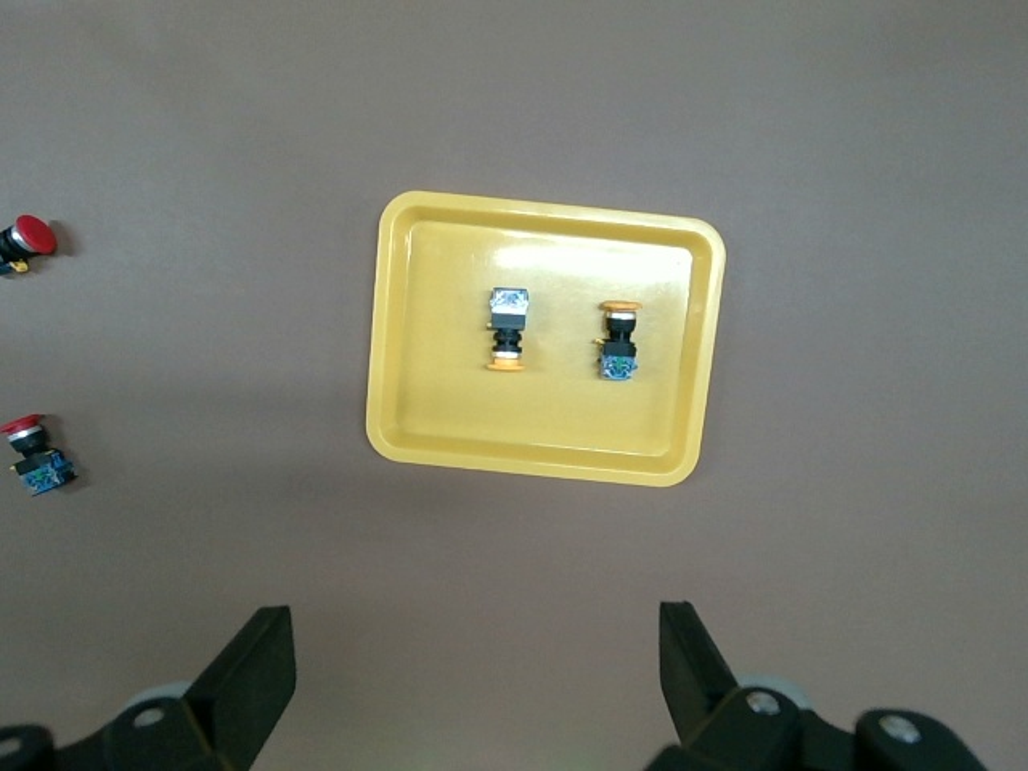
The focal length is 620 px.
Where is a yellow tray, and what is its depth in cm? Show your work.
Pixel: (548, 460)
Opposite edges: (374, 322), (712, 356)
Size in pixels = √((712 - 374)² + (356 - 322)²) = 340 px
Actual size ≈ 33.4 cm
Distance = focal length · actual size / size in pixels = 620 · 33.4 / 340 = 60.9 cm
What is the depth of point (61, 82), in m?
0.612
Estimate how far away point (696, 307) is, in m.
0.616
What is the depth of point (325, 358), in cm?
63.9
